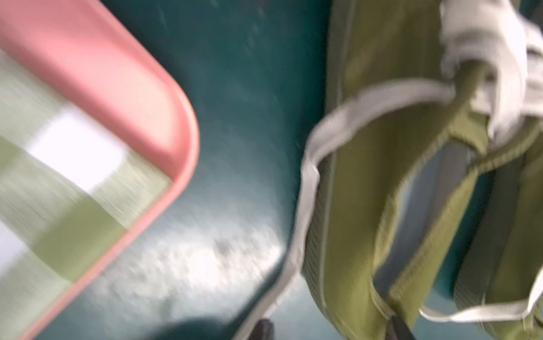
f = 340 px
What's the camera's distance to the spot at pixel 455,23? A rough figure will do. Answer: ~10 cm
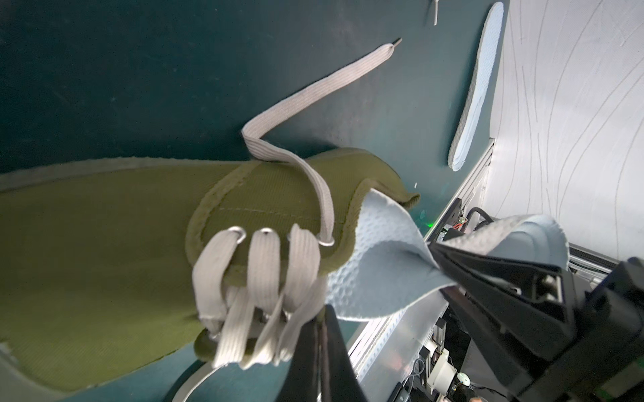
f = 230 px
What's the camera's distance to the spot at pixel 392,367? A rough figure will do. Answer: ~59 cm
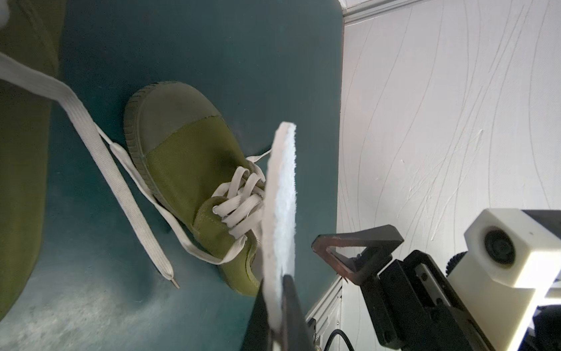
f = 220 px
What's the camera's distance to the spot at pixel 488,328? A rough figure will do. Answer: ~15 cm
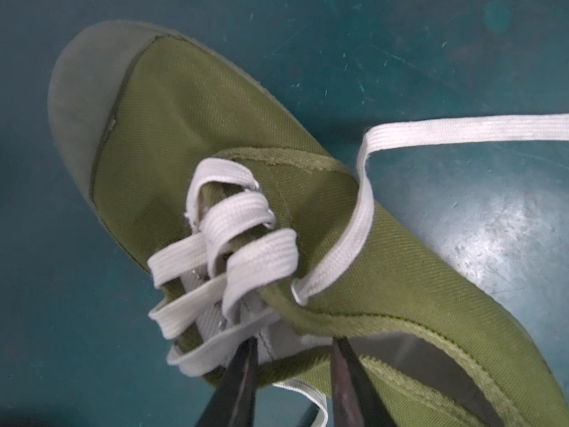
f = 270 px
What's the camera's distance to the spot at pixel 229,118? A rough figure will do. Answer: ~12 cm
